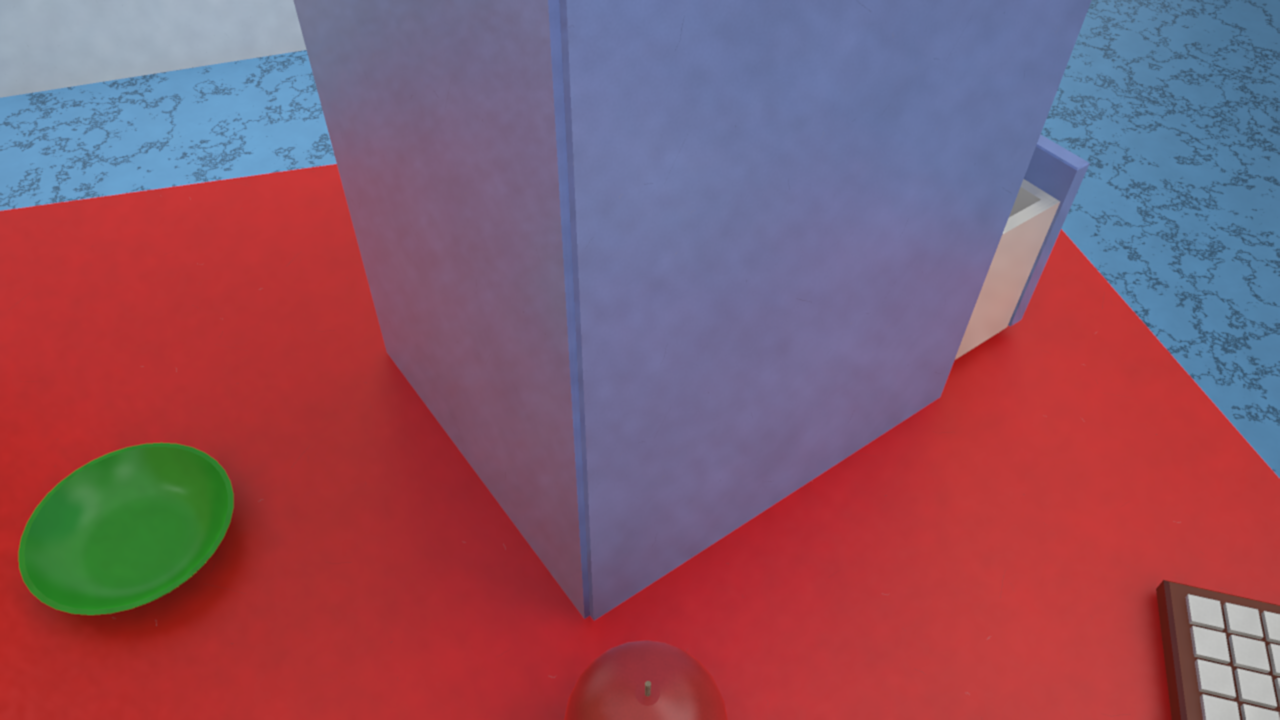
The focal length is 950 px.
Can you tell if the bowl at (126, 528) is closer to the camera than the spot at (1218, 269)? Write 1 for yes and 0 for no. 1
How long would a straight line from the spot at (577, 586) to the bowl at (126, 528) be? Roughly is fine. 10 inches.
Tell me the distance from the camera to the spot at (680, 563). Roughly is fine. 21 inches.
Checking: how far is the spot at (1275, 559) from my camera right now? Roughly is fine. 21 inches.
